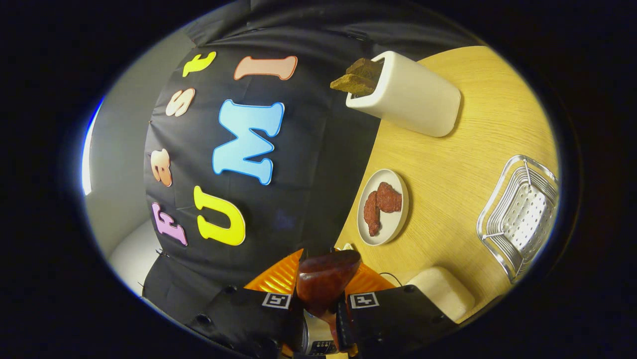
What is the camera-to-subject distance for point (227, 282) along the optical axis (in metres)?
0.672

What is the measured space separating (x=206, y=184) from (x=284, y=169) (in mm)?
385

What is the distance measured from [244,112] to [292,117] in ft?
0.659

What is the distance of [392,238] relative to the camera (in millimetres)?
304

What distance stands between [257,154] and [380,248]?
55.2 centimetres

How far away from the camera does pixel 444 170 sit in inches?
9.24

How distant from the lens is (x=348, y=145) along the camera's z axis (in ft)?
1.904

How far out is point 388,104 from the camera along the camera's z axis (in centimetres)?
18.6

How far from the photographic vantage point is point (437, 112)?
183 mm

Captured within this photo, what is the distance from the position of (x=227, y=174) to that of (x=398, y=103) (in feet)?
2.120

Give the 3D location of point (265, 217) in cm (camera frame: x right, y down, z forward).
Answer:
(-23.3, 16.3, 63.5)

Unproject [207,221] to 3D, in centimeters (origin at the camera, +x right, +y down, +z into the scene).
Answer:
(-55.8, 21.6, 62.7)

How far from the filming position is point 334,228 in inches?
26.24

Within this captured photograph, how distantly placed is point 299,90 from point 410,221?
2.005ft

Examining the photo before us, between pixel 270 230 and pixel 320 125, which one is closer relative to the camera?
pixel 320 125

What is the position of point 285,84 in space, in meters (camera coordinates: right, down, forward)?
(-0.134, -0.441, 0.508)

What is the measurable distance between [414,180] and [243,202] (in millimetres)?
621

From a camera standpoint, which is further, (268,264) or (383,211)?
(268,264)

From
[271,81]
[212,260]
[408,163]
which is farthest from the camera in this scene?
[212,260]

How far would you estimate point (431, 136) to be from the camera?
277 millimetres

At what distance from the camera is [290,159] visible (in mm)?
584

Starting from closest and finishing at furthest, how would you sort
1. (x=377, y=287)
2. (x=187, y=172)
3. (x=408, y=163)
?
(x=377, y=287) → (x=408, y=163) → (x=187, y=172)

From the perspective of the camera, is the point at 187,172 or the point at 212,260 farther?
the point at 212,260
